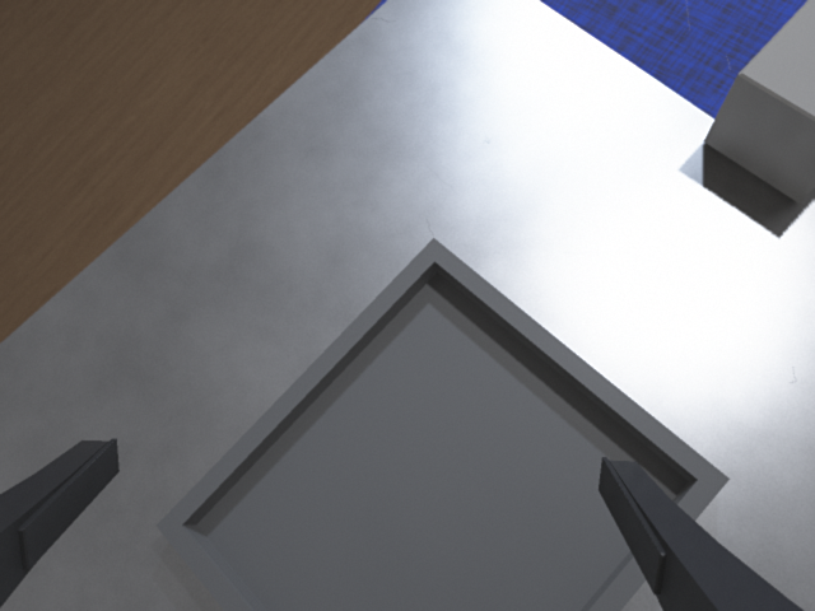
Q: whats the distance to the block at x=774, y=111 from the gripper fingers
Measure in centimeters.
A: It measures 21.1 cm.
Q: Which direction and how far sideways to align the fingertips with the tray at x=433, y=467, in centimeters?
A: Probably 2.0 cm right.
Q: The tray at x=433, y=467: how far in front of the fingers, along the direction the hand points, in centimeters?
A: 10.4 cm more.
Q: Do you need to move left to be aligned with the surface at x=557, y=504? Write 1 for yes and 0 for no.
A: 0
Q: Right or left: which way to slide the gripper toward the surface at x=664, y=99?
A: Right, as far as I can tell.
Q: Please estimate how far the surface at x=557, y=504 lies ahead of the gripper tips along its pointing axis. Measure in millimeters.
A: It's 91 mm.
